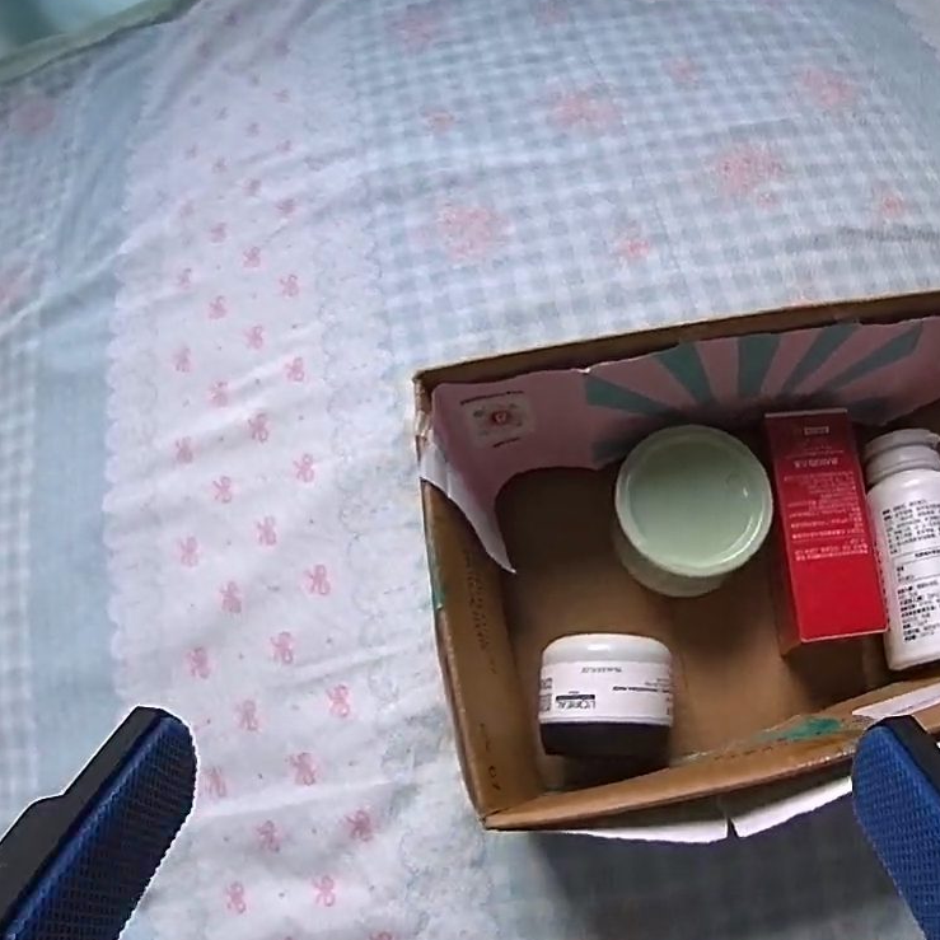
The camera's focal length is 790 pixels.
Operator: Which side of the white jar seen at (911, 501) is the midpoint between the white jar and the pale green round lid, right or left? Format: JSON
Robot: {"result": "left"}
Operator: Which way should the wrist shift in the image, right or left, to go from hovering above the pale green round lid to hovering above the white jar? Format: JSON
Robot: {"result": "right"}
